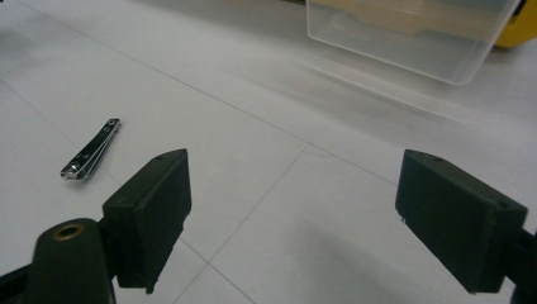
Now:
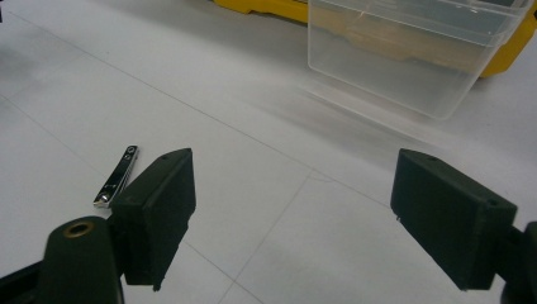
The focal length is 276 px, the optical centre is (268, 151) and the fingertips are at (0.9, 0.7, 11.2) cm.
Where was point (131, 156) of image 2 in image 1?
[110, 128]
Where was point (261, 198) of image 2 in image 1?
[247, 173]
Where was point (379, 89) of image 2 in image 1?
[387, 56]
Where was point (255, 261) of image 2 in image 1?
[234, 241]
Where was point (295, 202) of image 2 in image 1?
[286, 177]
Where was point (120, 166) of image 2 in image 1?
[98, 138]
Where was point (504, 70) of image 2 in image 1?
[531, 38]
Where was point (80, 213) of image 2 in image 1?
[48, 185]
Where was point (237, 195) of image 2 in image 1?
[221, 170]
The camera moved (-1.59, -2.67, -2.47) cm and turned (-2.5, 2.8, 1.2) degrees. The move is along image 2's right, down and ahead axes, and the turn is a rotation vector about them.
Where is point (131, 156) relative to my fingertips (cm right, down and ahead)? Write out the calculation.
Same point in image 1: (110, 128)
Lens distortion: small
With the camera's turn undone = (110, 128) rotated by (2.5, -2.8, -1.2) degrees = (90, 119)
Disparity in x = 90 - 131 = -41 px
Pixels from centre = 90 - 268 = -178 px
Depth = (focal length * move right - pixels from centre * move ahead) / disparity = (276 * (-1.59) - (-178) * (-2.47)) / (-41) = (-438.84 - 439.66) / (-41) = -878.5 / (-41) = 21.4 cm
Right of the camera = (x - centre x) * depth / focal length = (131 - 268) * 21.4 / 276 = -10.6 cm
Down from the camera = (y - centre y) * depth / focal length = (156 - 151) * 21.4 / 276 = 0.4 cm
From the fingertips = (right, down, depth) - fingertips = (-10.6, 0.4, 21.4) - (0.9, 0.7, 11.2) = (-11.5, -0.3, 10.2) cm
Would closing now pinch that exact spot? no
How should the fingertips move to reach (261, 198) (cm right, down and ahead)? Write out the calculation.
Same point in image 1: (247, 173)
Lens distortion: small
With the camera's turn undone = (247, 173) rotated by (2.5, -2.8, -1.2) degrees = (234, 162)
Disparity in y = 162 - 198 = -36 px
Pixels from centre = 162 - 151 = 11 px
Depth = (focal length * move down - pixels from centre * move ahead) / disparity = (276 * (-2.67) - 11 * (-2.47)) / (-36) = (-736.92 - (-27.17)) / (-36) = -709.75 / (-36) = 19.7 cm
Right of the camera = (x - centre x) * depth / focal length = (261 - 268) * 19.7 / 276 = -0.5 cm
Down from the camera = (y - centre y) * depth / focal length = (198 - 151) * 19.7 / 276 = 3.4 cm
From the fingertips = (right, down, depth) - fingertips = (-0.5, 3.4, 19.7) - (0.9, 0.7, 11.2) = (-1.4, 2.7, 8.5) cm
Would closing now pinch that exact spot? no
